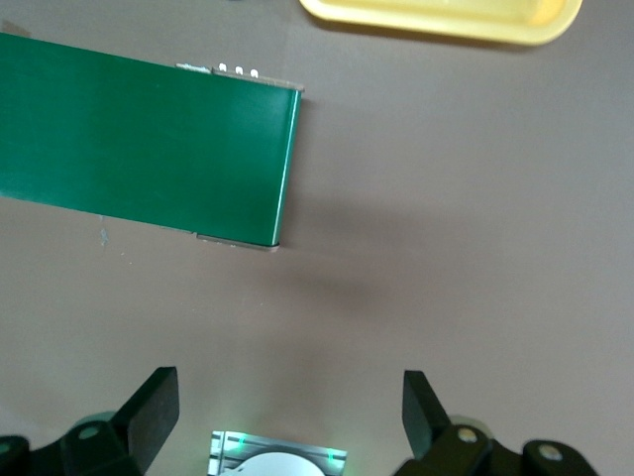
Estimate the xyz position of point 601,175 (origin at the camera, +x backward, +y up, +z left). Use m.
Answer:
(-0.419, 0.071, -0.312)

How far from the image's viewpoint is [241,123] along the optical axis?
349 mm

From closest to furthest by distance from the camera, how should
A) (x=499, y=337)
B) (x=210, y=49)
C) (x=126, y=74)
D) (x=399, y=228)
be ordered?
(x=126, y=74) < (x=210, y=49) < (x=399, y=228) < (x=499, y=337)

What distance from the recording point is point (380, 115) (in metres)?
0.41

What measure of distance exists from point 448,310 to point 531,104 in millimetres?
252

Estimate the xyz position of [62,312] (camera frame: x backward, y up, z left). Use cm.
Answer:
(-49.8, -9.6, 33.7)

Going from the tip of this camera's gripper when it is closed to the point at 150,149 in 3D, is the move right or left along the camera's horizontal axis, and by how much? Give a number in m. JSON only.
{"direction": "left", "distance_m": 0.148}

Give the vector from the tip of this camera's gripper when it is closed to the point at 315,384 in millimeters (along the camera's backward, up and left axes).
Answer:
(-356, -137, -5)

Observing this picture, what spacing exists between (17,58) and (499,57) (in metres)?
0.45

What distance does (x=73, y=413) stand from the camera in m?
0.55

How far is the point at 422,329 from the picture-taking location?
0.49 m

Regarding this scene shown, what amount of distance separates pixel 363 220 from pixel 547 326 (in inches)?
10.78

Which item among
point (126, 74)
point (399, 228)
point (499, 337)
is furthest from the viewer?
point (499, 337)

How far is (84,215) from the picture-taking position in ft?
1.49

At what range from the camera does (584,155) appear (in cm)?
41.3

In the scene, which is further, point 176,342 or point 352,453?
point 352,453

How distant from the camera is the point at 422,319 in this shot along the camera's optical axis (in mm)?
483

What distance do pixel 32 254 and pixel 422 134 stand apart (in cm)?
49.0

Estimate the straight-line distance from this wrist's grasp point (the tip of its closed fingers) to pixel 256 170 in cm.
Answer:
24.0

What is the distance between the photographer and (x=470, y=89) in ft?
1.30

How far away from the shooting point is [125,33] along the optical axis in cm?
39.2

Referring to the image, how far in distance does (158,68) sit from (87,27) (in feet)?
0.43

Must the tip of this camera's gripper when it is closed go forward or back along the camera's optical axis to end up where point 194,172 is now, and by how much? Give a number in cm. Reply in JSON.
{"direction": "forward", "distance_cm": 19.9}

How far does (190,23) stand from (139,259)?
10.77 inches

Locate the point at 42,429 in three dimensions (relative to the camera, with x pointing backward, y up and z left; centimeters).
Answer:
(-56.4, -28.2, 41.1)

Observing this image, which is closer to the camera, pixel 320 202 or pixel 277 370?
pixel 320 202

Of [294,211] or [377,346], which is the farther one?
[377,346]
